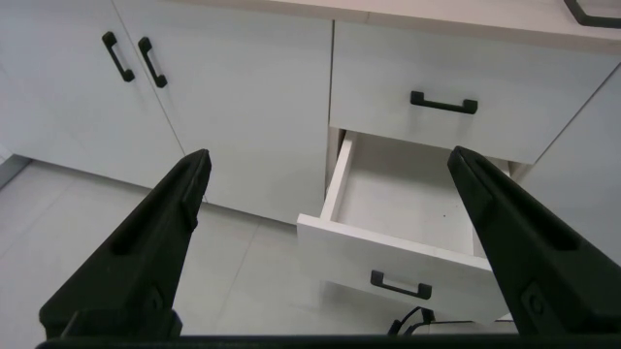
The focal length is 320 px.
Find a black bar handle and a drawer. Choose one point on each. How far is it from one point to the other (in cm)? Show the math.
Black bar handle: at (423, 295), depth ≈ 53.5 cm
Drawer: at (531, 83), depth ≈ 46.1 cm
Offset in the image plane ≈ 35.9 cm
Depth offset = 53.5 − 46.1 = 7.4 cm
Total distance = √(offset in the image plane² + depth offset²) = √(35.9² + 7.4²) = 36.7 cm
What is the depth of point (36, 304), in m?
0.932
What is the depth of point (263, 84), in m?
0.590
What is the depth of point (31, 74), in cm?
75.9
